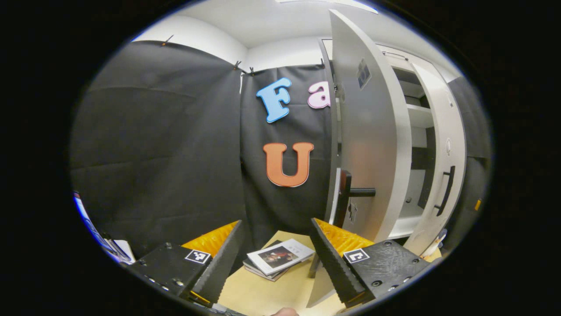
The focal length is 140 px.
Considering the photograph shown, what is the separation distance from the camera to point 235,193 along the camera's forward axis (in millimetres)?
837

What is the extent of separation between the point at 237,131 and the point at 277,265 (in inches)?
34.38

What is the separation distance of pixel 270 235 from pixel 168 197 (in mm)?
836

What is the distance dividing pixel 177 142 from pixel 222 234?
635 mm

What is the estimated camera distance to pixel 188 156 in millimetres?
589

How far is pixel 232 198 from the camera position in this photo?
81.3 centimetres

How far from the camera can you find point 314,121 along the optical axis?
831 mm

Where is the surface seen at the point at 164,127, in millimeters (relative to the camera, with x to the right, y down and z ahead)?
(-528, -170, 464)

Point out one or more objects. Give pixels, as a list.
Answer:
- dark bar handle (364,192)

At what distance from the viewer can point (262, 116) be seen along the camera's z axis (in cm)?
93.1

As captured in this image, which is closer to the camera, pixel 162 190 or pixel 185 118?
pixel 162 190

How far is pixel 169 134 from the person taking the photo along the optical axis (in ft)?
1.617

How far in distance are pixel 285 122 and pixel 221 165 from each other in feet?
1.664

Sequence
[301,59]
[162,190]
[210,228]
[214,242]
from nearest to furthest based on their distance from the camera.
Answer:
1. [214,242]
2. [162,190]
3. [210,228]
4. [301,59]

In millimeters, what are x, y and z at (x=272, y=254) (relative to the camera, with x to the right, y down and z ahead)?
(-35, 505, 523)

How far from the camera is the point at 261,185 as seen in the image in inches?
37.07

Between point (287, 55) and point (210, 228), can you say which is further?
point (287, 55)

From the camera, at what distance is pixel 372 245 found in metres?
0.063
